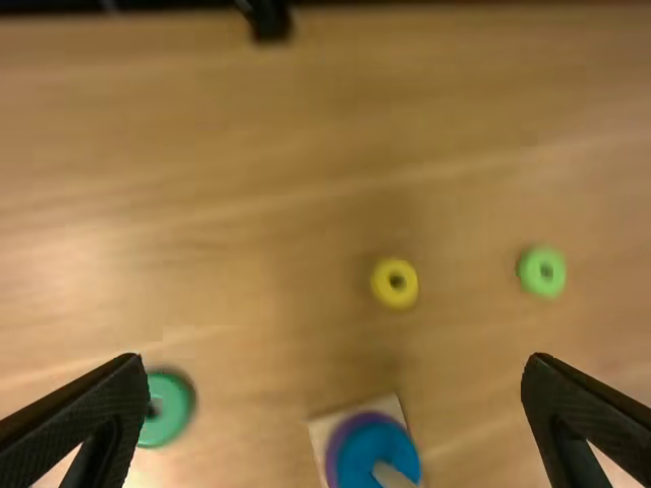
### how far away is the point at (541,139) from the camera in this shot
around 20.1 inches

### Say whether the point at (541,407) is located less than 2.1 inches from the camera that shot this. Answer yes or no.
no

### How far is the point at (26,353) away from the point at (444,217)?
around 16.2 inches

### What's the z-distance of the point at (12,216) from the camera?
around 13.6 inches

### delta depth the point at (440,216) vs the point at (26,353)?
around 4.8 inches

